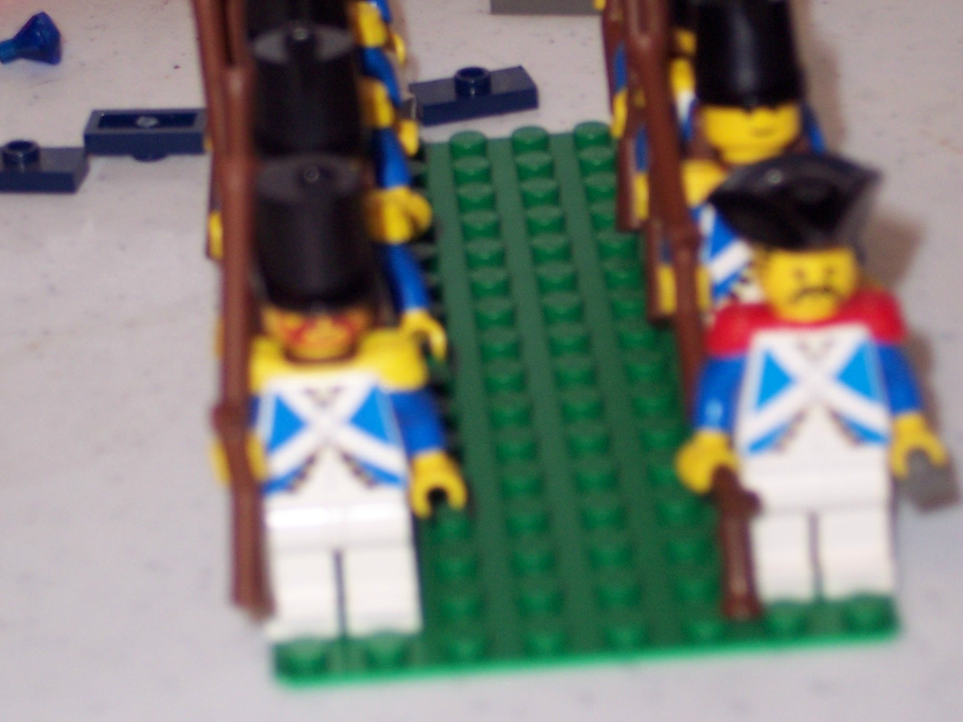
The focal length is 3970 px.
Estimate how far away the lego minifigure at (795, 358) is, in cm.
39.9
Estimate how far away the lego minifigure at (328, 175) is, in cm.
42.7
